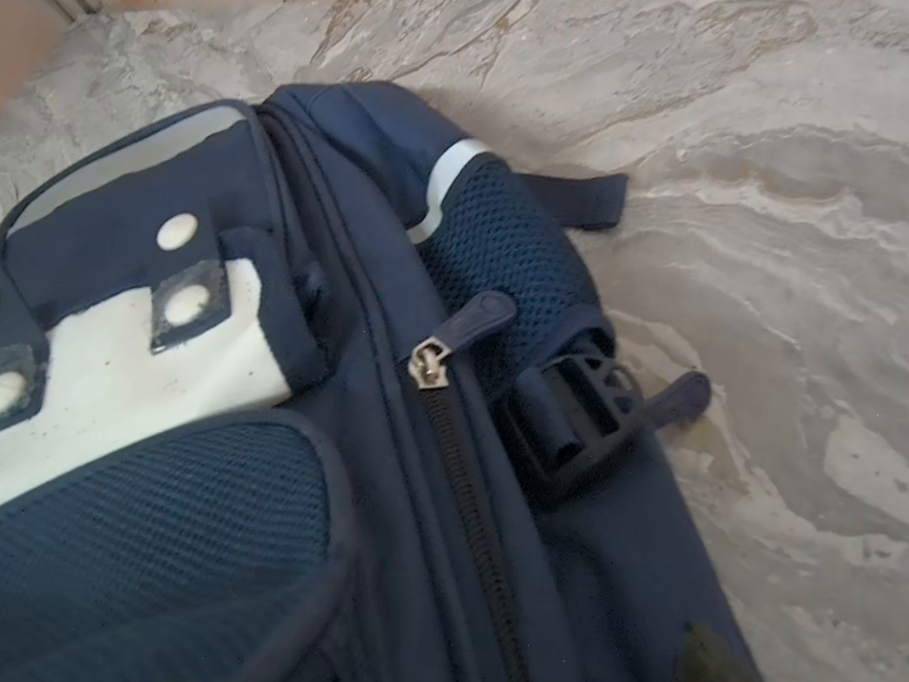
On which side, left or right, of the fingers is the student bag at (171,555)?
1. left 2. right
1
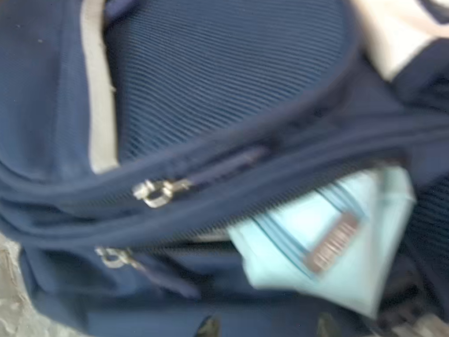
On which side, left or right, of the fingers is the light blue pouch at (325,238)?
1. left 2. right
2
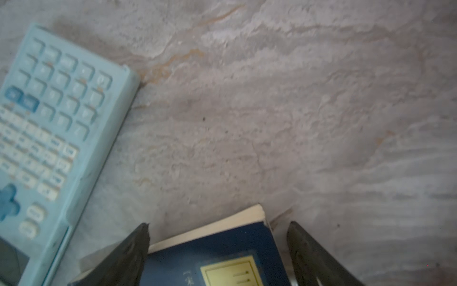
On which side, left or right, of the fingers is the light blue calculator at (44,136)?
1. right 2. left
2
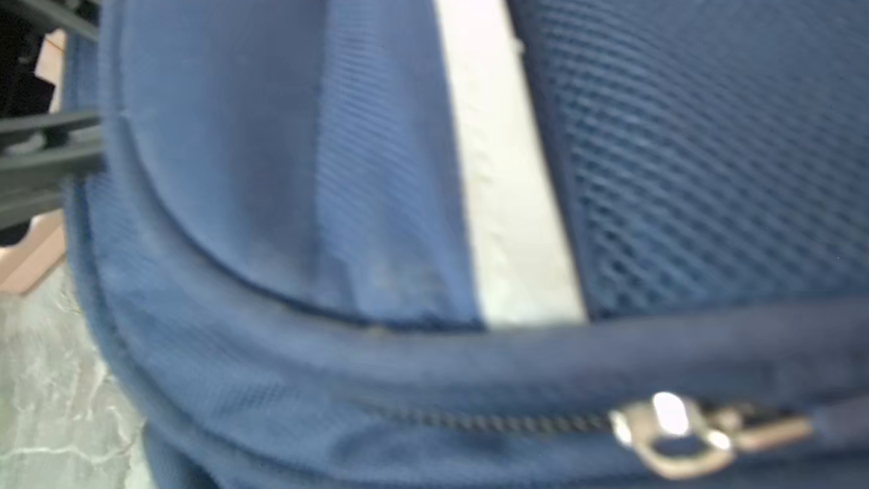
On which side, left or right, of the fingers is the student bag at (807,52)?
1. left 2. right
2
